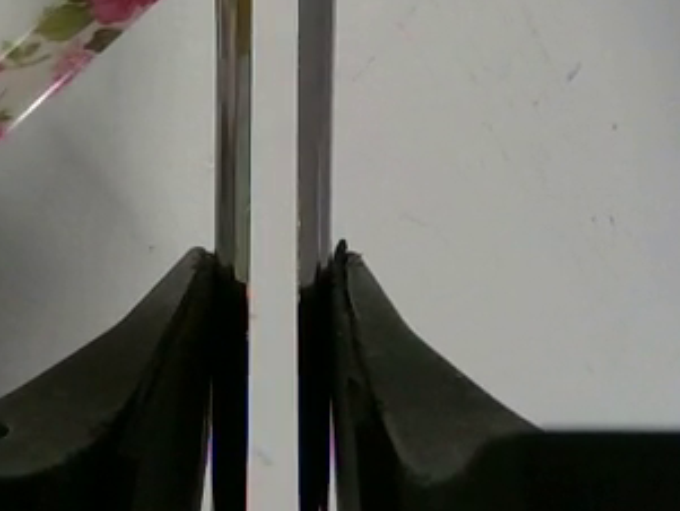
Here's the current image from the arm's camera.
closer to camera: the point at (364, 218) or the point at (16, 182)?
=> The point at (16, 182) is in front.
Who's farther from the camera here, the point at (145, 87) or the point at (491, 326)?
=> The point at (491, 326) lies farther out.
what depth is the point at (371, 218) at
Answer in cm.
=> 27.4 cm or so.
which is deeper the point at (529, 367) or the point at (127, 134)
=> the point at (529, 367)
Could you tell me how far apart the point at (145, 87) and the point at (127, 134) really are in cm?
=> It's about 1.3 cm.
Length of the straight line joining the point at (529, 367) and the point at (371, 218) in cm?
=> They're about 10.2 cm apart.
